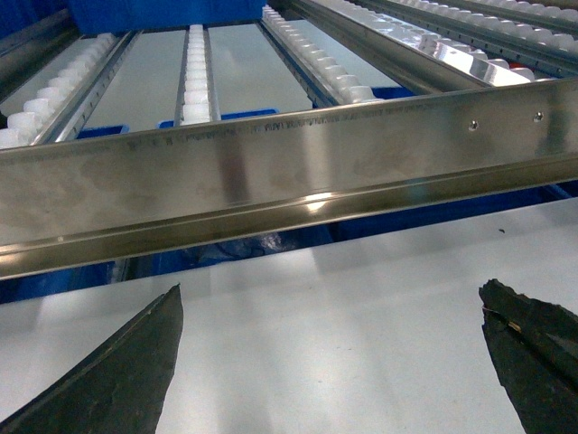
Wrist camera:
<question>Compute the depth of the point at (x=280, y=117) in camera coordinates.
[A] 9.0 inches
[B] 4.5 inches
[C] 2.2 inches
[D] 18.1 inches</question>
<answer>[A]</answer>
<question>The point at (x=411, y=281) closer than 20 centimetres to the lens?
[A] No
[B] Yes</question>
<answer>[A]</answer>
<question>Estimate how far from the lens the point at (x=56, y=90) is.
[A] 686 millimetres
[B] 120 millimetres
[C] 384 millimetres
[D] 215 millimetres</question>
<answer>[C]</answer>
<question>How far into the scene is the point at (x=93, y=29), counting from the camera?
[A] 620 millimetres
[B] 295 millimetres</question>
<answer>[A]</answer>
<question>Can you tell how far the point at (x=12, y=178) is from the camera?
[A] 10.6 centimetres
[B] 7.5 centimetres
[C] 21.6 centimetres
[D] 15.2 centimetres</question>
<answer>[C]</answer>
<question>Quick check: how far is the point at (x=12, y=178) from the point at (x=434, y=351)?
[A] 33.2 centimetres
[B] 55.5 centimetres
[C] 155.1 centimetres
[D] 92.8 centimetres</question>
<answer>[A]</answer>
